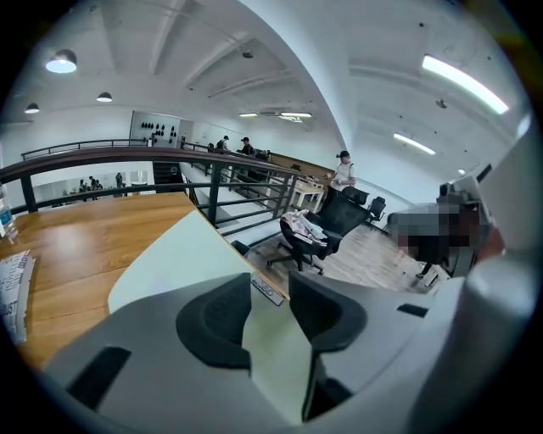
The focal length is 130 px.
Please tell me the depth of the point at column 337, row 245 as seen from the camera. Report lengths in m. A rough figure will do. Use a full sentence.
Measured from the camera, the point at column 337, row 245 is 1.2 m away.
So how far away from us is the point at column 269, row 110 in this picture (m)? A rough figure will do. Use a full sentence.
In camera coordinates, the point at column 269, row 110 has a depth of 4.7 m.
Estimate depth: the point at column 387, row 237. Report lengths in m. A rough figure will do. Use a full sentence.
The scene depth at the point at column 387, row 237 is 3.5 m.
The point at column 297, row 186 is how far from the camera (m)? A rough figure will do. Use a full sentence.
The distance from the camera to the point at column 297, row 186 is 2.2 m.
